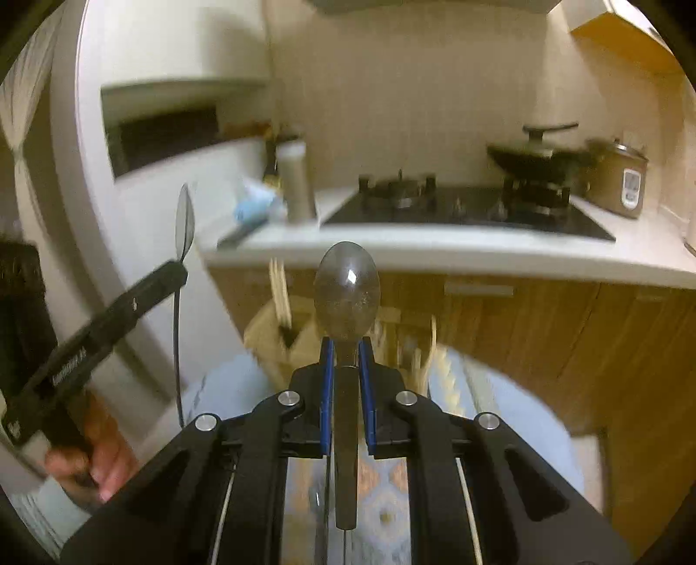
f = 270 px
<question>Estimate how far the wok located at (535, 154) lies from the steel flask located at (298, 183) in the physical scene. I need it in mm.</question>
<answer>Around 568 millimetres.</answer>
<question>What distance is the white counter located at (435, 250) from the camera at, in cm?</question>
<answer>Around 46.2 centimetres.</answer>
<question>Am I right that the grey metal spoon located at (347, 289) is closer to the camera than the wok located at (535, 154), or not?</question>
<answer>Yes.</answer>
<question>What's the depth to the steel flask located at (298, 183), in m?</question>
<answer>Around 0.583 metres.</answer>
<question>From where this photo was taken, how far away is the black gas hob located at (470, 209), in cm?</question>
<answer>Around 58.8 centimetres.</answer>
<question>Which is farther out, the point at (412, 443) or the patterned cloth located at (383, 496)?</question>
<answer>The patterned cloth located at (383, 496).</answer>
